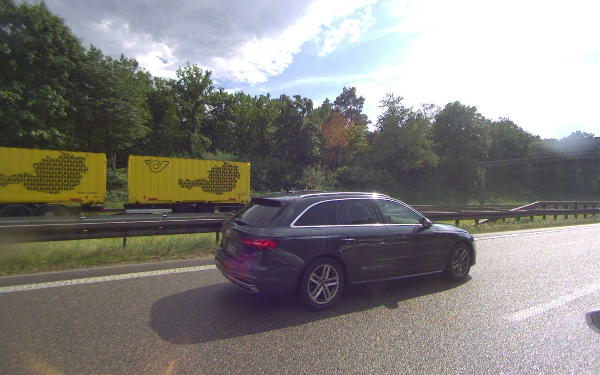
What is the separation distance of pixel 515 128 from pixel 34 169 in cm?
8270

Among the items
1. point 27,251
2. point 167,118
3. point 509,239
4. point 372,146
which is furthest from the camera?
point 372,146

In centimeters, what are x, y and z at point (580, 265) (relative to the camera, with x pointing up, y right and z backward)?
(-150, 572, -633)

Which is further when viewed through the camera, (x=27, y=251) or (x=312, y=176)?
(x=312, y=176)

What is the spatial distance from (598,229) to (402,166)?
3066 centimetres

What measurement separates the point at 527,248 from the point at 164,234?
9.43 m

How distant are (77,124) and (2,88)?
5.65 meters

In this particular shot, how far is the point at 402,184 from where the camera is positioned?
163 ft

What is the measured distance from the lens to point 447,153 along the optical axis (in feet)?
186

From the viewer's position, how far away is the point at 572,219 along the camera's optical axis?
54.2ft

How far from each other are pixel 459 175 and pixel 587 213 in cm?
3991

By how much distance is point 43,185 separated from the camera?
15886 millimetres

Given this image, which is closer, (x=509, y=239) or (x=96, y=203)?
(x=509, y=239)

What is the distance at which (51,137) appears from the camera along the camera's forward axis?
81.3ft

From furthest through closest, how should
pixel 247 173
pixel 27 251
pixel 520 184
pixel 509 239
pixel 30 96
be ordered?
pixel 520 184
pixel 30 96
pixel 247 173
pixel 509 239
pixel 27 251

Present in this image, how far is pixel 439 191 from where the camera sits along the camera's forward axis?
5173cm

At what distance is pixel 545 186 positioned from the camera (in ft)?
243

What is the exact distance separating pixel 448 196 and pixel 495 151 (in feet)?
69.3

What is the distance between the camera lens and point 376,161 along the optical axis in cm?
4985

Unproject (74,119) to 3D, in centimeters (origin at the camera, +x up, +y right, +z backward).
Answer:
(585, -1978, -2668)

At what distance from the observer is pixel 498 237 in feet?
32.7

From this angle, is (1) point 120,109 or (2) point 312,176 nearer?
(1) point 120,109

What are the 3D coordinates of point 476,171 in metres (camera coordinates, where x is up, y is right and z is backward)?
(3.19, 31.21, -55.12)
